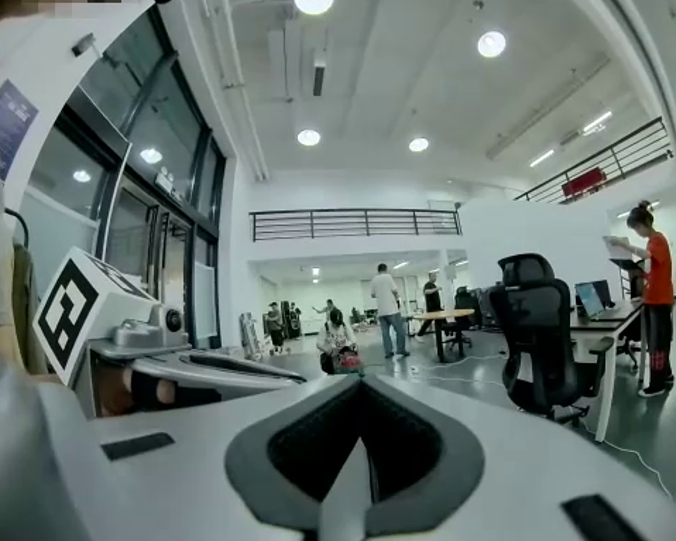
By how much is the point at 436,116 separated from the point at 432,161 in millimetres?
1730

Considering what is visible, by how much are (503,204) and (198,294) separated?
6928 mm

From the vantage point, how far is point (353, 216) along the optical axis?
5980mm

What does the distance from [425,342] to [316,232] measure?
3.973 metres

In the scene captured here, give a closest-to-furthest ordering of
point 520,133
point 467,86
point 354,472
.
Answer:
point 354,472 < point 467,86 < point 520,133

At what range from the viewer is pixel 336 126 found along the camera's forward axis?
5525 mm

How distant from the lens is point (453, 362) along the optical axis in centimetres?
285.6

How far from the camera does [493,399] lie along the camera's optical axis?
1.551 meters

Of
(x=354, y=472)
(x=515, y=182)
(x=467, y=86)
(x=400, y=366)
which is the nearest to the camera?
(x=354, y=472)

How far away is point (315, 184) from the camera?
20.034 ft

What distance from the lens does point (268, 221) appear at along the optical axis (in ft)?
18.764

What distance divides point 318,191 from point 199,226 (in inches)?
140.90

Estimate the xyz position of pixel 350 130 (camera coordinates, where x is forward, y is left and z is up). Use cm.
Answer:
(571.2, -30.1, 414.9)

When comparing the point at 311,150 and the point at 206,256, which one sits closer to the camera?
the point at 206,256

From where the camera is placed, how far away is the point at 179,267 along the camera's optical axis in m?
2.840

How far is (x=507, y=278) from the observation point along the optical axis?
924 millimetres

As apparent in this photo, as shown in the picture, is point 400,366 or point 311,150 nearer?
point 400,366

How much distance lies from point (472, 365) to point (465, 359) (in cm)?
33.4

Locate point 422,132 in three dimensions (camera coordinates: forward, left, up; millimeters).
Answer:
(5673, -2543, 4348)

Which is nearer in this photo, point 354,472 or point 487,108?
point 354,472

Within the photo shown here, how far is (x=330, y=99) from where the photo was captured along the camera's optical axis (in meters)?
4.590

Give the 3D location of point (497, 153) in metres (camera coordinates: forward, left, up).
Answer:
(5.918, -5.640, 4.309)

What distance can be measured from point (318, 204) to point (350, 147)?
7.163 feet
